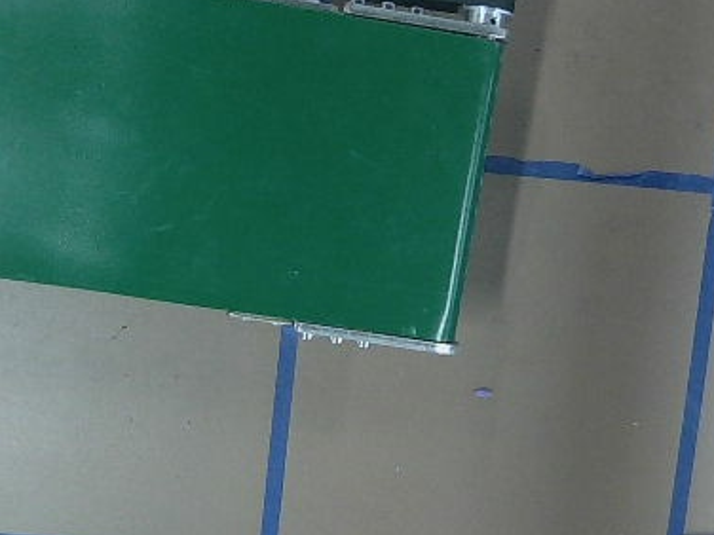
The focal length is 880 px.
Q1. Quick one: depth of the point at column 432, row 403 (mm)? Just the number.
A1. 511

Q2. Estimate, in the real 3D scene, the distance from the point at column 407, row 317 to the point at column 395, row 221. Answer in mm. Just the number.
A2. 48

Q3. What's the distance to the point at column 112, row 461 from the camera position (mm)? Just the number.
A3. 502

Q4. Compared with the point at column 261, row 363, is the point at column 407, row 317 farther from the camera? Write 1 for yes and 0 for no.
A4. 0

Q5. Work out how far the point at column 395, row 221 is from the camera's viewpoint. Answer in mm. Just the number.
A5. 427

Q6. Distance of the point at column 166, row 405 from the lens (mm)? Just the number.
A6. 500

